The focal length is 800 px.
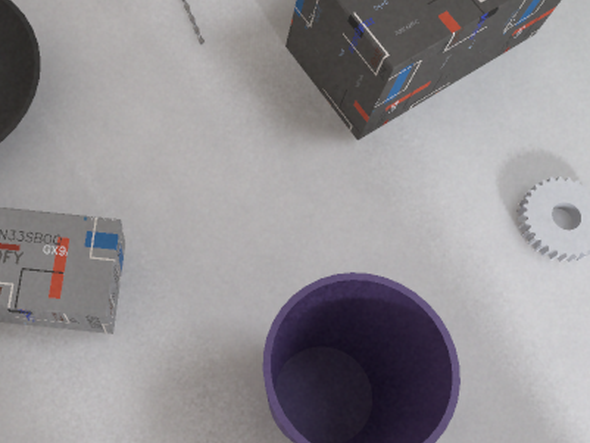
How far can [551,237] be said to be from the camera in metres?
0.428

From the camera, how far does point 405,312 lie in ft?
1.097

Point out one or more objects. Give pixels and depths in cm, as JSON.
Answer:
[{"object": "gear", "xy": [555, 236], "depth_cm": 42.9}]

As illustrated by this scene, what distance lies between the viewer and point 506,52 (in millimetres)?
473

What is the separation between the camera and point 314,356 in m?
0.394

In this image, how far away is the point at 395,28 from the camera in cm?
37.9

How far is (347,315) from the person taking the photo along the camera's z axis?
1.175 feet

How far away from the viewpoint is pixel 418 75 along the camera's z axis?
0.405m

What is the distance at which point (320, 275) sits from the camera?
413mm
